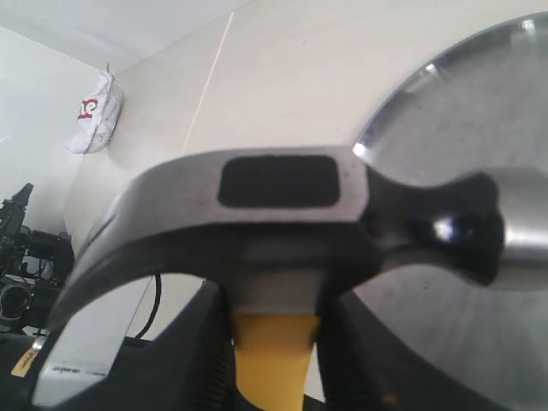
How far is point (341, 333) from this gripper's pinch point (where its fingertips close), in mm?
35

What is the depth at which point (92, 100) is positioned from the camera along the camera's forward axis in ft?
5.547

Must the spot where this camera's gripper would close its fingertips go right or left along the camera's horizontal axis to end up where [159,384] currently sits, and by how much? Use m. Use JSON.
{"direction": "left", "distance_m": 0.017}

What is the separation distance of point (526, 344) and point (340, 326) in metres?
0.195

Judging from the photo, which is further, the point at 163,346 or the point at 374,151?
the point at 374,151

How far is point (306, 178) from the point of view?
0.256 ft

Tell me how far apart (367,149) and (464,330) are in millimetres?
173

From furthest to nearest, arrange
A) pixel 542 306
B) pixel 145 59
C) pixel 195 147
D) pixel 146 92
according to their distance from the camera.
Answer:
pixel 145 59, pixel 146 92, pixel 195 147, pixel 542 306

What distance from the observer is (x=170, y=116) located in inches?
38.65

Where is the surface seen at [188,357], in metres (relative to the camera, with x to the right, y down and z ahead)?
(-0.015, 0.030, 0.076)

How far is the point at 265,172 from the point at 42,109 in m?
2.062

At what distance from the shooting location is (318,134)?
465 mm

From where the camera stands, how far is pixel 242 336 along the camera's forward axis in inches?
4.11

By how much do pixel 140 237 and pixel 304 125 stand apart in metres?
0.430

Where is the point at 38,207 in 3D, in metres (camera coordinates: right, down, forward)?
(-1.081, 0.083, 1.964)

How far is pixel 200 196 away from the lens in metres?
0.078

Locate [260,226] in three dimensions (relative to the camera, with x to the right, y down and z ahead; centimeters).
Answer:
(-0.2, 0.6, 7.3)

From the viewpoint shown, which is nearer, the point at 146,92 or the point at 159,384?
the point at 159,384

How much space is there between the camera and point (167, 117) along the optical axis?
1008mm

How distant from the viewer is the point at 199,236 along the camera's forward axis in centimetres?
7.5

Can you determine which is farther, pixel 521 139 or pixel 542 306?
pixel 521 139

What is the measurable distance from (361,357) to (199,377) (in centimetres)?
2.9

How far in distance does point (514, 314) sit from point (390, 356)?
0.204 meters

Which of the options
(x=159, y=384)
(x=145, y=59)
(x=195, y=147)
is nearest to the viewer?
(x=159, y=384)

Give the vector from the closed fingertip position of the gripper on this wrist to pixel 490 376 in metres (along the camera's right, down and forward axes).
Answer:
(0.123, 0.073, 0.119)

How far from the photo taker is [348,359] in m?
0.081

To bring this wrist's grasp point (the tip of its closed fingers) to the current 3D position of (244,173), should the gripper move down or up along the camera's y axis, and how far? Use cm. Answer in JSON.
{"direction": "up", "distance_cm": 3.5}
